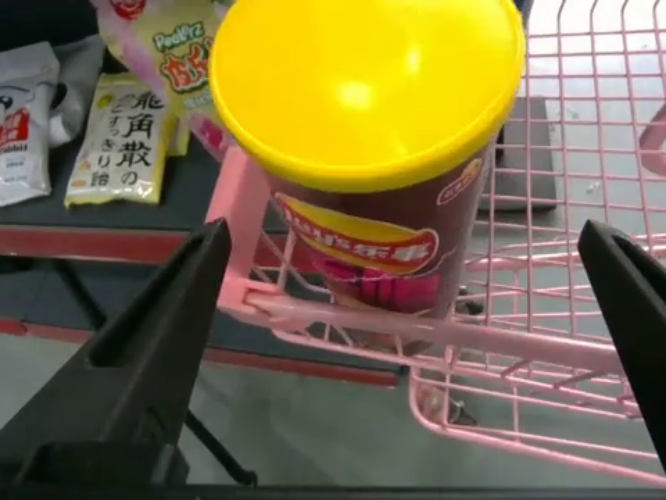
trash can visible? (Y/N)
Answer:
N
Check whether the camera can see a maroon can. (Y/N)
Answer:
Y
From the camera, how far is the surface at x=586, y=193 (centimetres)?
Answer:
roughly 95.9 centimetres
